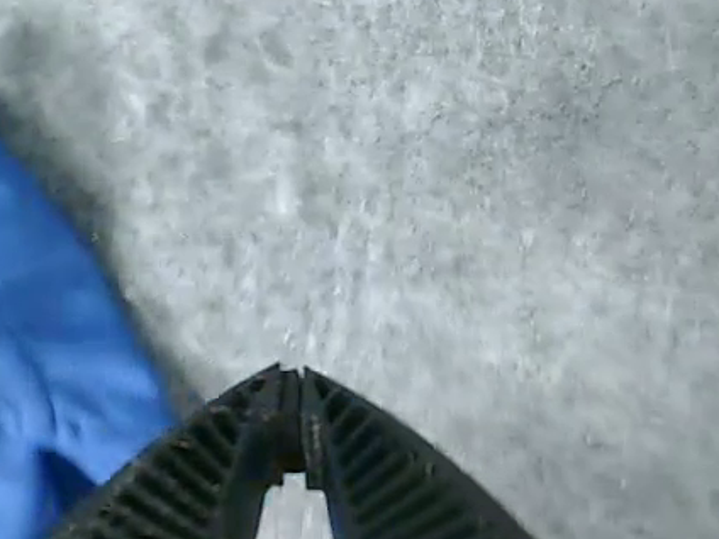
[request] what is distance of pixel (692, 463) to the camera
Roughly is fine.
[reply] I'd say 21 cm.
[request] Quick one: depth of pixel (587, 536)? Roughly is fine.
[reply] Estimated at 22 cm.
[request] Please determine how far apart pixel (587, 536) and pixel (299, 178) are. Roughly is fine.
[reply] The distance is about 13 cm.
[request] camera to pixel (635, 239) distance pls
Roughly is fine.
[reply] Approximately 19 cm.
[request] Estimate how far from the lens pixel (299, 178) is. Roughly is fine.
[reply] Its depth is about 18 cm.
